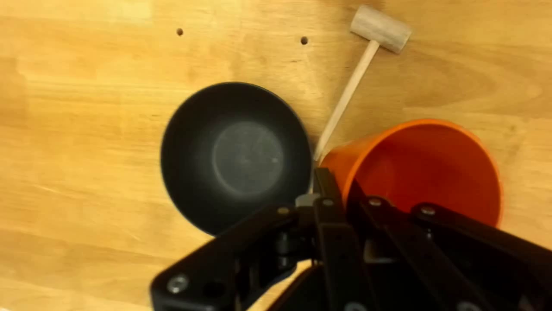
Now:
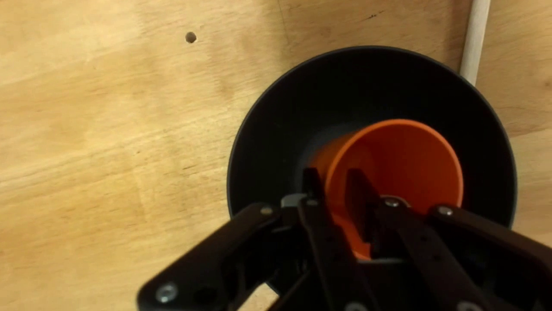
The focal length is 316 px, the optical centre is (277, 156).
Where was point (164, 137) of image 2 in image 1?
[145, 91]
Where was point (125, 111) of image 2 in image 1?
[126, 65]
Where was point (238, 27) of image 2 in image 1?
[211, 36]
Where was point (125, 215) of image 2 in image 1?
[108, 131]
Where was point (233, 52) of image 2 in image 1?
[203, 52]
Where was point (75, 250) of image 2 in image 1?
[72, 142]
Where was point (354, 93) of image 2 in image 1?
[259, 107]
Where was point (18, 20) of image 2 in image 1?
out of view
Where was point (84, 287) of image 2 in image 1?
[72, 166]
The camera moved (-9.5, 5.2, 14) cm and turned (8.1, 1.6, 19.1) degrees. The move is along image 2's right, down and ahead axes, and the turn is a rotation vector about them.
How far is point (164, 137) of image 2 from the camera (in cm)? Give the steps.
In image 1: (145, 91)
Lens distortion: small
Corrected for the turn = (145, 91) rotated by (-8.1, -1.6, -19.1) degrees = (129, 183)
Shift in y = 183 - 137 = 46 px
Pixels from centre = 183 - 156 = 27 px
Depth = (focal length * move down - pixels from centre * move ahead) / shift = (316 * 5.2 - 27 * 14) / 46 = (1643.2 - 378) / 46 = 1265.2 / 46 = 27.5 cm
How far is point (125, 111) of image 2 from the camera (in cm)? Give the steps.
In image 1: (126, 65)
Lens distortion: small
Corrected for the turn = (126, 65) rotated by (-8.1, -1.6, -19.1) degrees = (104, 165)
Shift in y = 165 - 111 = 54 px
Pixels from centre = 165 - 156 = 9 px
Depth = (focal length * move down - pixels from centre * move ahead) / shift = (316 * 5.2 - 9 * 14) / 54 = (1643.2 - 126) / 54 = 1517.2 / 54 = 28.1 cm
